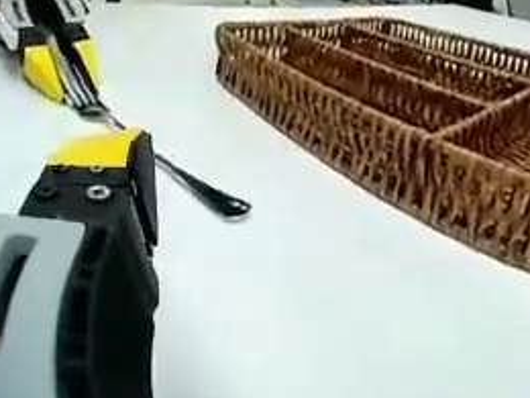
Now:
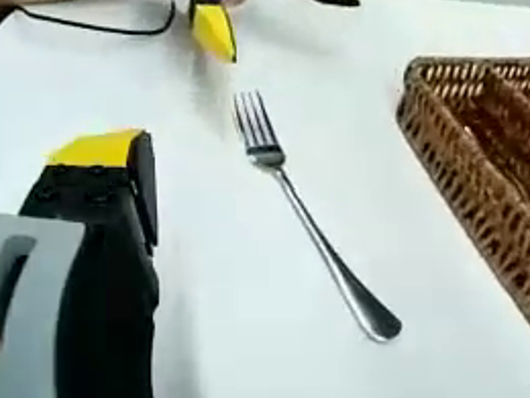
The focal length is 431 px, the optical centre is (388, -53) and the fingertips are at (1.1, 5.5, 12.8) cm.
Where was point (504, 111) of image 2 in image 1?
[308, 59]
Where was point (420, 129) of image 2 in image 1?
[238, 75]
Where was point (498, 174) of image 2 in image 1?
[320, 88]
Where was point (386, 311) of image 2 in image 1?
[231, 198]
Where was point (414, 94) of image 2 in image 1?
[226, 48]
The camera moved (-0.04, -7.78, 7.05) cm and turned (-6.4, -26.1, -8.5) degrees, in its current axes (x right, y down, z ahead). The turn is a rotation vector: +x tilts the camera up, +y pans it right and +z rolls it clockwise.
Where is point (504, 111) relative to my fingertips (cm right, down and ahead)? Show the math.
Same point in image 1: (308, 59)
Lens distortion: too large to triangulate
Depth by eye ≈ 34.3 cm
Right of the camera ≈ 10.0 cm
Down from the camera ≈ 14.1 cm
Offset = (right, down, depth) - fingertips = (10.0, 14.1, 34.3) - (1.1, 5.5, 12.8) = (8.9, 8.6, 21.5) cm
Is that point where the fingertips would close? no
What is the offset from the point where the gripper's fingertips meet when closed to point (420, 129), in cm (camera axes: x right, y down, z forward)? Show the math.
Same point in image 1: (238, 75)
Lens distortion: large, but it mostly cancels out here
Corrected for the turn = (238, 75) rotated by (6.4, 26.1, 8.5) degrees = (428, 10)
Shift in y = 10 - 129 = -119 px
Pixels from centre = 10 - (-53) = 63 px
Depth = (focal length * move down - pixels from centre * move ahead) / shift = (431 * (-7.78) - 63 * 7.05) / (-119) = (-3353.18 - 444.15) / (-119) = -3797.33 / (-119) = 31.9 cm
Right of the camera ≈ 2.5 cm
Down from the camera ≈ 14.4 cm
Offset = (right, down, depth) - fingertips = (2.5, 14.4, 31.9) - (1.1, 5.5, 12.8) = (1.4, 8.9, 19.1) cm
Is that point where the fingertips would close? no
